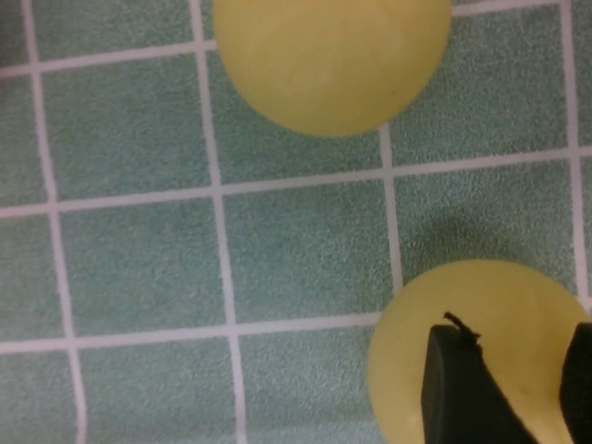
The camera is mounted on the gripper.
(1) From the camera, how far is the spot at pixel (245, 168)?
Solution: Approx. 152mm.
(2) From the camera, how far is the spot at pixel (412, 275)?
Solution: Approx. 150mm.
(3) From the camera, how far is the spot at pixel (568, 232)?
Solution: Approx. 145mm.
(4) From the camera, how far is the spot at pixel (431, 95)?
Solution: Approx. 146mm.
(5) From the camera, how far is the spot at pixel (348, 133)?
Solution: Approx. 132mm.
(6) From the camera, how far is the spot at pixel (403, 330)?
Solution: Approx. 127mm.
